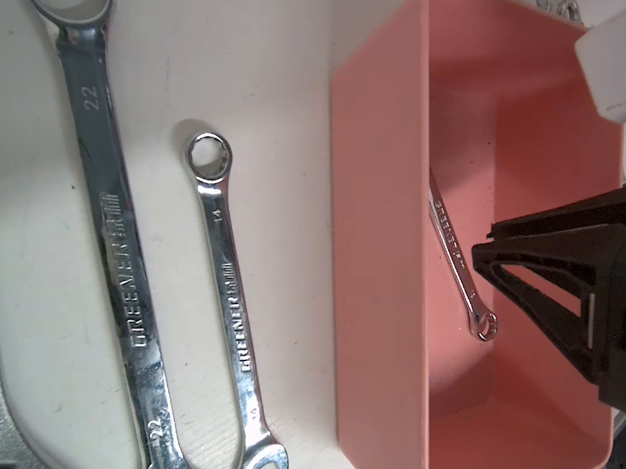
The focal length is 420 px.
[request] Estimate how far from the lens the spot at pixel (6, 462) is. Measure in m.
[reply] about 0.16 metres
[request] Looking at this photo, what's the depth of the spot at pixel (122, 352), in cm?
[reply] about 19 centimetres
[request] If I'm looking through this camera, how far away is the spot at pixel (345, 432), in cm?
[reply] about 23 centimetres
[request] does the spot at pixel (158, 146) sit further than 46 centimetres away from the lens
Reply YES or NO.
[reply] NO
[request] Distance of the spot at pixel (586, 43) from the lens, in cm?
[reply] about 13 centimetres
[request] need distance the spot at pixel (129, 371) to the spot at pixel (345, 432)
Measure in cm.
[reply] about 12 centimetres
